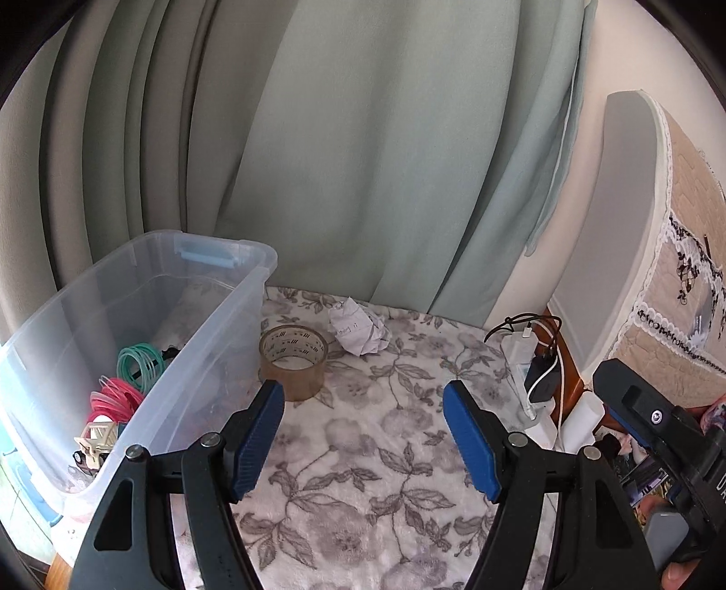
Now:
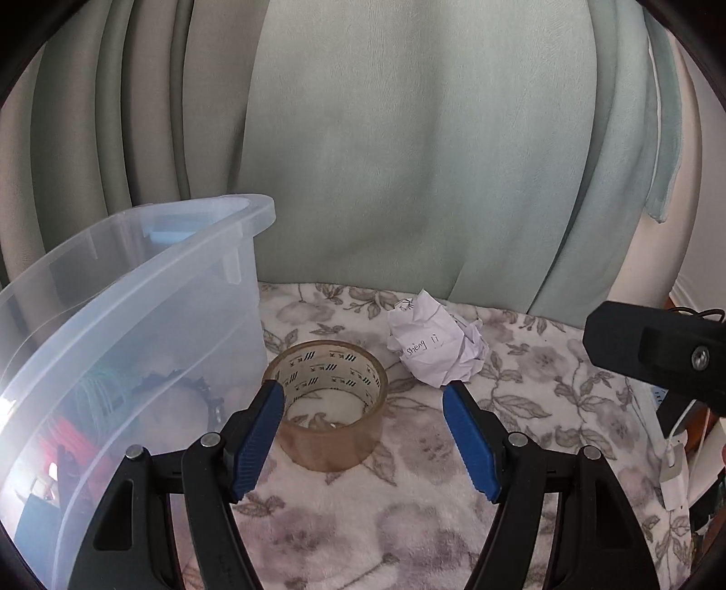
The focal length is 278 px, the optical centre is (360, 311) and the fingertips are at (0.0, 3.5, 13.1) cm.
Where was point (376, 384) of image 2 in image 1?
[321, 350]
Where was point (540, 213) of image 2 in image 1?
[433, 250]
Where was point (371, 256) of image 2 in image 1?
[318, 271]
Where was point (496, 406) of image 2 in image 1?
[396, 369]
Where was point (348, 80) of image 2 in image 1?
[314, 158]
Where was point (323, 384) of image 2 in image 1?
[288, 352]
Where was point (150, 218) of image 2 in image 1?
[181, 242]
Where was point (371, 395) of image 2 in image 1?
[317, 358]
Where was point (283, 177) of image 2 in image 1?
[263, 213]
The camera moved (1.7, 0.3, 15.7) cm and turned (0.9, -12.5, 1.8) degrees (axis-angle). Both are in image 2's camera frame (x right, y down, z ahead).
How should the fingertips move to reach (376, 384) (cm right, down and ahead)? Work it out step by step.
In image 1: (321, 350)
Lens distortion: small
With the camera's turn undone = (321, 350) rotated by (-0.9, 12.5, -1.8) degrees = (383, 354)
Disparity in y = 354 - 384 = -30 px
Pixels from centre = 354 - 311 = 43 px
Depth = (focal length × move down - pixels from centre × move ahead) / disparity = (278 × 0.3 - 43 × 15.7) / (-30) = (83.4 - 675.1) / (-30) = -591.7 / (-30) = 19.7 cm
Right of the camera = (x - centre x) × depth / focal length = (376 - 360) × 19.7 / 278 = 1.1 cm
Down from the camera = (y - centre y) × depth / focal length = (384 - 311) × 19.7 / 278 = 5.2 cm
From the fingertips = (right, down, depth) - fingertips = (1.1, 5.2, 19.7) - (0.0, 3.5, 13.1) = (1.1, 1.7, 6.6) cm
Would closing now pinch that exact spot? no
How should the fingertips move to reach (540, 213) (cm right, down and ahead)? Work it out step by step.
In image 1: (433, 250)
Lens distortion: too large to triangulate
Depth by eye ≈ 22.1 cm
Right of the camera ≈ 17.8 cm
Down from the camera ≈ -9.7 cm
From the fingertips = (right, down, depth) - fingertips = (17.8, -9.7, 22.1) - (0.0, 3.5, 13.1) = (17.8, -13.2, 9.0) cm
Would closing now pinch that exact spot? no
